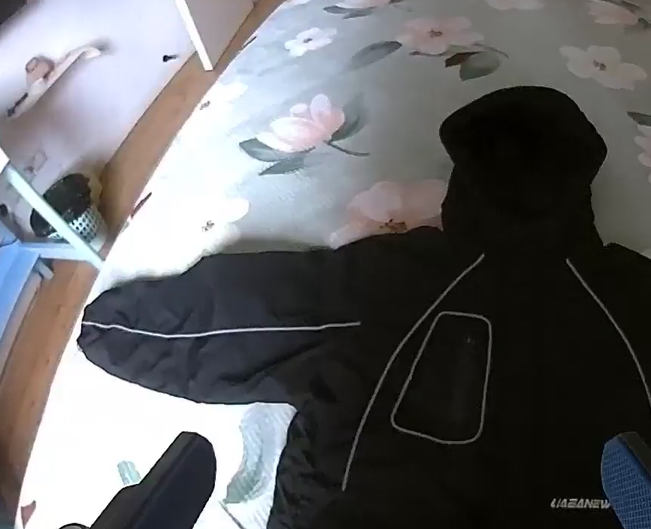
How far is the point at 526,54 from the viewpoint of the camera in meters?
0.891

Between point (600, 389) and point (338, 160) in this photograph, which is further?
point (338, 160)

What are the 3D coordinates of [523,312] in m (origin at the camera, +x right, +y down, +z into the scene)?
(0.263, 0.063, 0.574)

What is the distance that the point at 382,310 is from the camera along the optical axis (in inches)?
24.82

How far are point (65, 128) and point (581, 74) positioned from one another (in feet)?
6.532

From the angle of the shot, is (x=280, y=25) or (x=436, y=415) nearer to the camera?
(x=436, y=415)

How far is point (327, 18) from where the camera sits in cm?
113.1

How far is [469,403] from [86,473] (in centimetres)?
60.5

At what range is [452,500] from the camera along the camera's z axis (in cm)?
46.8

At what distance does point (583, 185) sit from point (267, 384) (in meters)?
0.544

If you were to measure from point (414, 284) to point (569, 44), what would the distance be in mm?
741

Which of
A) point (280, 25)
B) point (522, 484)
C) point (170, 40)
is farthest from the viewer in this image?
point (170, 40)

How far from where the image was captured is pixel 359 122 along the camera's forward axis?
2.833ft

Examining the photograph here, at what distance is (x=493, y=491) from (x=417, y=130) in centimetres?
62.7

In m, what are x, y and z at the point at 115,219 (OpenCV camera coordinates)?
(-0.883, -0.196, 1.782)

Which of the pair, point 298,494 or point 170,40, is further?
point 170,40

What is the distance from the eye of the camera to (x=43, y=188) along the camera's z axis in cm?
173.6

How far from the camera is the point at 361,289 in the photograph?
65.7 cm

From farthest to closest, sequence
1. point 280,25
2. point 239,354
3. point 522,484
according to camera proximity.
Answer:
point 280,25 > point 239,354 > point 522,484

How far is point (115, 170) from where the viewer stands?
6.461ft

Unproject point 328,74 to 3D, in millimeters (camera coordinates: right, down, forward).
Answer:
(-8, -425, 979)

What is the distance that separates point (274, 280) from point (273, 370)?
0.140 metres

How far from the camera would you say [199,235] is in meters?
0.796
